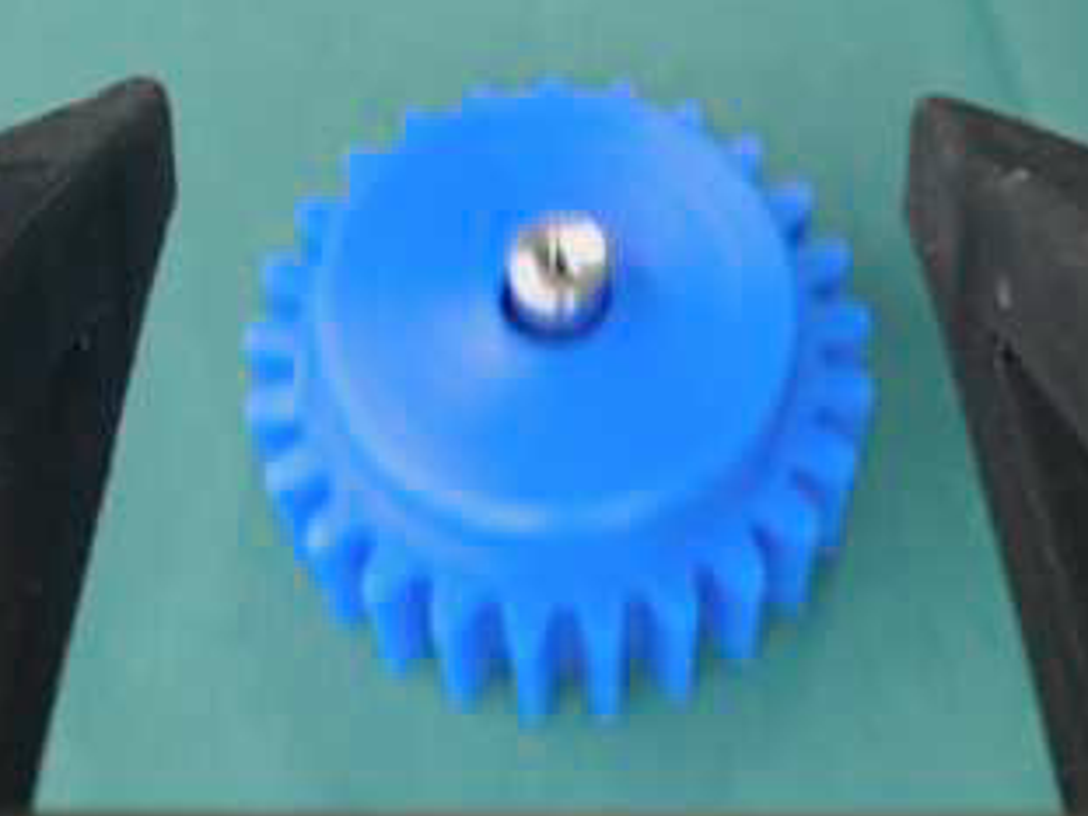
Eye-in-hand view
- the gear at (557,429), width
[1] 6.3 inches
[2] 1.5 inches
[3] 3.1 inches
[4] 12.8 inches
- 3
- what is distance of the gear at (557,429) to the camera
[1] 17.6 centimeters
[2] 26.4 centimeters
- 2
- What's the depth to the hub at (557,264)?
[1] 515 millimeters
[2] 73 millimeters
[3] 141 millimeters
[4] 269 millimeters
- 4
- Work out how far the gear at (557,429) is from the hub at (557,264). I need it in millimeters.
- 19 millimeters
